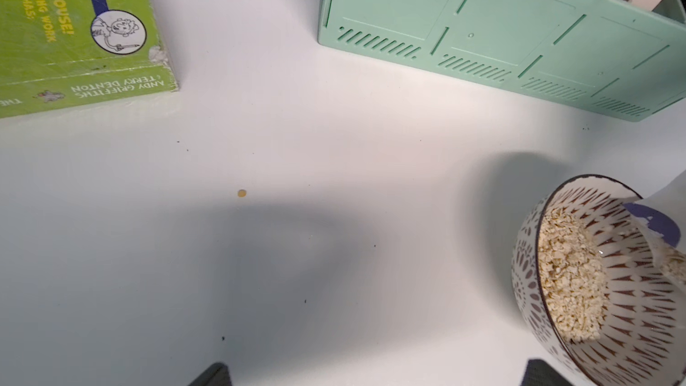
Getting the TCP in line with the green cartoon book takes 15 cm to the left and 8 cm up.
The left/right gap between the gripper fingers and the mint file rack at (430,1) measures 3 cm to the right.
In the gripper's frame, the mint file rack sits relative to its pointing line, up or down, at 10 cm up.
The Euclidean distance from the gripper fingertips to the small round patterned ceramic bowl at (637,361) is 17 cm.
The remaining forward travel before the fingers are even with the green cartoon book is 10 cm.
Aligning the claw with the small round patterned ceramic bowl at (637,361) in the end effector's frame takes 15 cm to the right and 7 cm down.
